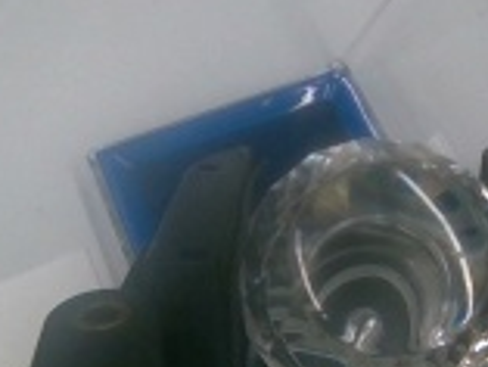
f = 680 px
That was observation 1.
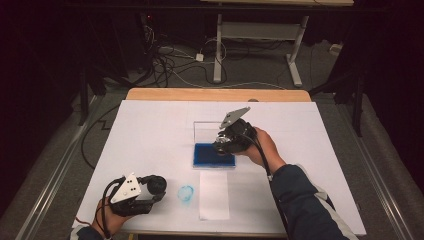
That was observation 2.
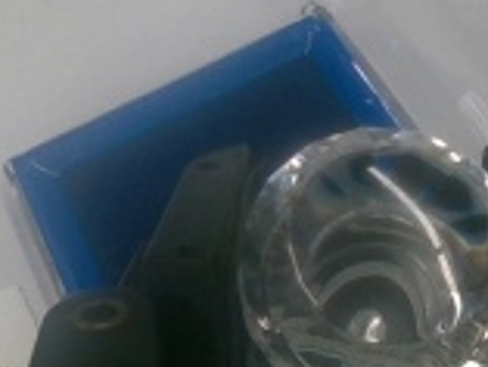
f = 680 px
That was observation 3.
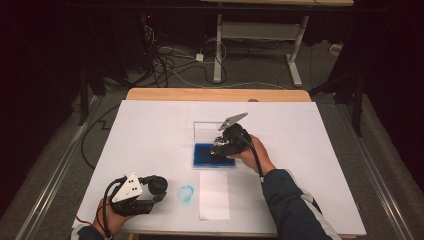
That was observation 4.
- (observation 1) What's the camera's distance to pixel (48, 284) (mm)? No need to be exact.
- Roughly 205 mm.
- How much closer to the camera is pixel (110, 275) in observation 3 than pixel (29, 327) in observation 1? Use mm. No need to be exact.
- 51 mm.
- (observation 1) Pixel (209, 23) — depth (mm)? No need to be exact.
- Roughly 245 mm.
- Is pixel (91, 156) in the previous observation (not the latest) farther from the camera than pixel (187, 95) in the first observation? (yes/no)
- No.
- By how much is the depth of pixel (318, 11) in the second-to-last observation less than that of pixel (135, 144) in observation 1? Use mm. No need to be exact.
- 38 mm.
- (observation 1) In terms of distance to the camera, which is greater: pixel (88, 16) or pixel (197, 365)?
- Pixel (88, 16).
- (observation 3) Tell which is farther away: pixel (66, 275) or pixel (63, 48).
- Pixel (63, 48).
